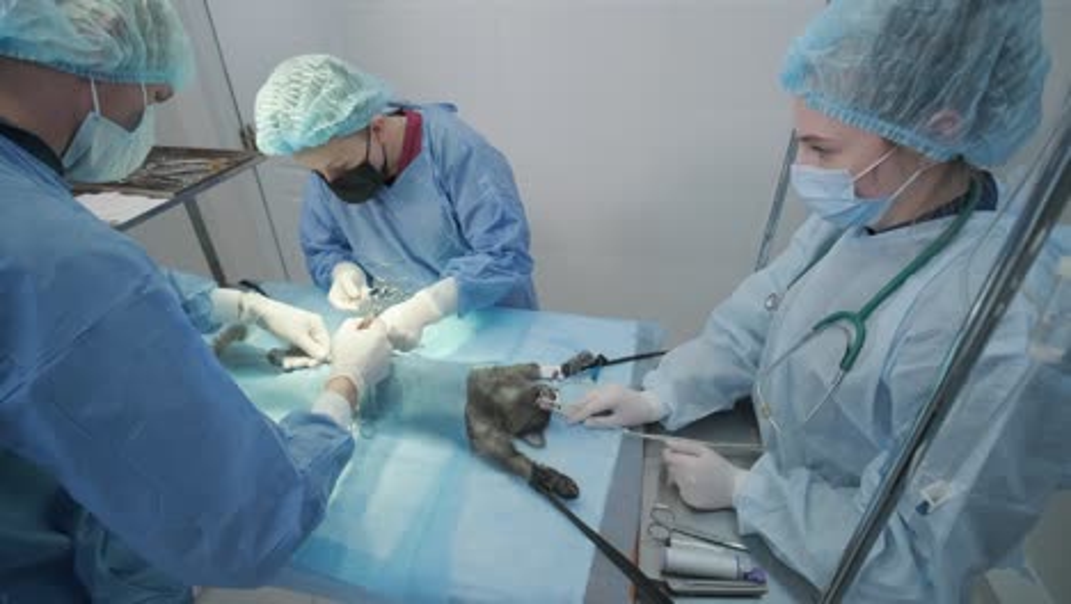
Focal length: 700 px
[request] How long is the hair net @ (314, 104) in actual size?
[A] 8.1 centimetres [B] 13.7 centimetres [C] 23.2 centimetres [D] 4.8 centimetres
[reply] [C] 23.2 centimetres
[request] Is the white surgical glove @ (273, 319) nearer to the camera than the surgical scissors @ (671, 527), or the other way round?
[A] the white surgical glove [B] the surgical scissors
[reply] [B] the surgical scissors
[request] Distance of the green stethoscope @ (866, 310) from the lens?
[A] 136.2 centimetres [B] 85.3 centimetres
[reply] [B] 85.3 centimetres
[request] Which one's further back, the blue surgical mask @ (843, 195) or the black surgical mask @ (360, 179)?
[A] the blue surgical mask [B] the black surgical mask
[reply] [B] the black surgical mask
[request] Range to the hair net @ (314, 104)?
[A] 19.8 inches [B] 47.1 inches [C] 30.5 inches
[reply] [B] 47.1 inches
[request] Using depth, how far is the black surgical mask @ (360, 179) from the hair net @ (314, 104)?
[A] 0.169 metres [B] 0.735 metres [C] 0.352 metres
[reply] [A] 0.169 metres
